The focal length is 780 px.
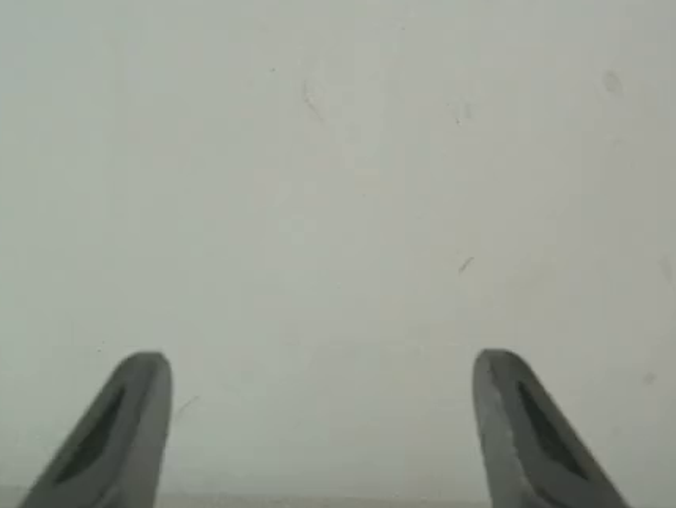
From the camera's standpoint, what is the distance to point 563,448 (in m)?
0.086

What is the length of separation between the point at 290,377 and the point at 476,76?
0.251 metres

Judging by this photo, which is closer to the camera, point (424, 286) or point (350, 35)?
point (350, 35)

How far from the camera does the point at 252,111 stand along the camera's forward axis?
518mm

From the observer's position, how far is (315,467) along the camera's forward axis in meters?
0.595

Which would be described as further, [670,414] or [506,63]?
[670,414]

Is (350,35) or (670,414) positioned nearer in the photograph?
(350,35)

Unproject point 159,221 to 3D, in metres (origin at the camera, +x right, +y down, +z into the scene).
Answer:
(-0.124, -0.021, 0.538)

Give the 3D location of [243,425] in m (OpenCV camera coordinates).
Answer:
(-0.072, 0.130, 0.584)

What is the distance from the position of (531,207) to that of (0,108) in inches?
14.28

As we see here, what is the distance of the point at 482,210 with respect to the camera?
541 mm

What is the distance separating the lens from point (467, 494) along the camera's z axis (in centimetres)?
60.3

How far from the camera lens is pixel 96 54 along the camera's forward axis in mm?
506

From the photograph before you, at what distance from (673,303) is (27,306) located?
1.525 feet

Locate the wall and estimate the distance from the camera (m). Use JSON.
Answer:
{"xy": [356, 30], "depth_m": 0.505}

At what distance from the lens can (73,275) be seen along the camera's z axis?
54.7 centimetres

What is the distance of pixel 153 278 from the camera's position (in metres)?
0.549

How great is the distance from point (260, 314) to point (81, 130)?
0.175 meters
